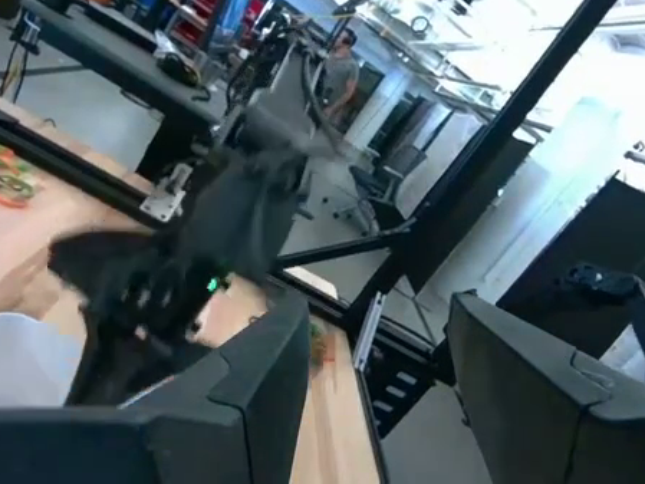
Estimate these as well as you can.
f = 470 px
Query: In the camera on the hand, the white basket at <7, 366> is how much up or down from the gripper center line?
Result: About 7.2 inches down.
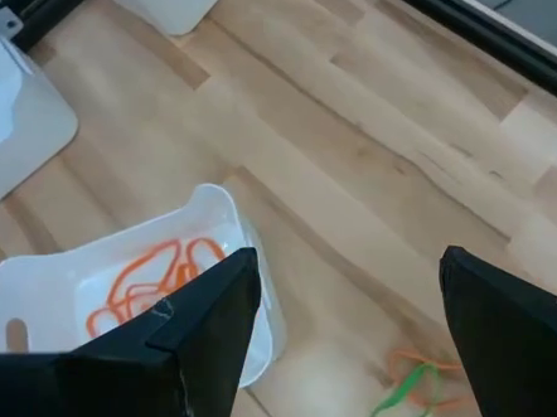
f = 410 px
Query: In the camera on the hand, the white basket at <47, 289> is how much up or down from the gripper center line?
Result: About 5.2 inches down.
